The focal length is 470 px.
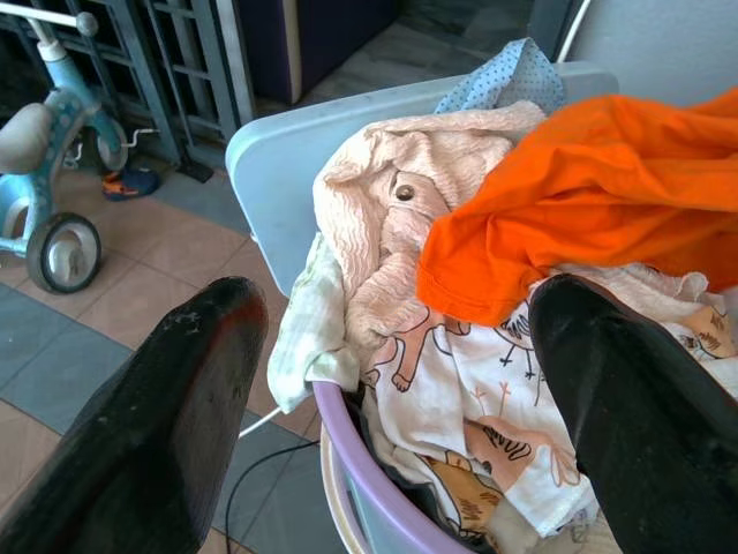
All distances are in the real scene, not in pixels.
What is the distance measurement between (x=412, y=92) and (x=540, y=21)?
461 millimetres

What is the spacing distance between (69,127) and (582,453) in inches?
49.00

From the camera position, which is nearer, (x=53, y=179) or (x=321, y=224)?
(x=321, y=224)

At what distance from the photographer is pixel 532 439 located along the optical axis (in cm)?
25.5

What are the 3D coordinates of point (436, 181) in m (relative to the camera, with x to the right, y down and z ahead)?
(0.046, -0.070, 0.357)

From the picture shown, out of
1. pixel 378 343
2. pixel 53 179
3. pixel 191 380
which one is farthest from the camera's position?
pixel 53 179

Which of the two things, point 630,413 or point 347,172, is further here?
point 347,172

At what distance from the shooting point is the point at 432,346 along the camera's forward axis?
0.969 ft

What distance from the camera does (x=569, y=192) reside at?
27.4 cm

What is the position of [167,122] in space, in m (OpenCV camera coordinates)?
(-0.513, -0.374, 1.154)

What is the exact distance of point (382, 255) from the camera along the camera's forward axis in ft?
1.122

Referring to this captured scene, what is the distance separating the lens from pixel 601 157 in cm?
24.8

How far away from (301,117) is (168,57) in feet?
2.973

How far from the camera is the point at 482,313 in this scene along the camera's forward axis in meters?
0.291

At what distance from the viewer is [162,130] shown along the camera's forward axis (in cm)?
117.6

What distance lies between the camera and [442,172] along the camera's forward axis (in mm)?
356

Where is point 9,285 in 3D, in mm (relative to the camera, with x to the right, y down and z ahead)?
(-791, 24, 1008)

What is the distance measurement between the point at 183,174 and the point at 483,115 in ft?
3.437

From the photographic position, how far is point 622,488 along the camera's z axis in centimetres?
7.1

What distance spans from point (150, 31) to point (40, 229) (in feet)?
1.625

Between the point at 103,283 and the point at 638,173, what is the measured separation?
42.07 inches

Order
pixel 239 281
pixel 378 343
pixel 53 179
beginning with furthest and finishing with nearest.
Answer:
pixel 53 179 → pixel 378 343 → pixel 239 281

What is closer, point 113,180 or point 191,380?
point 191,380
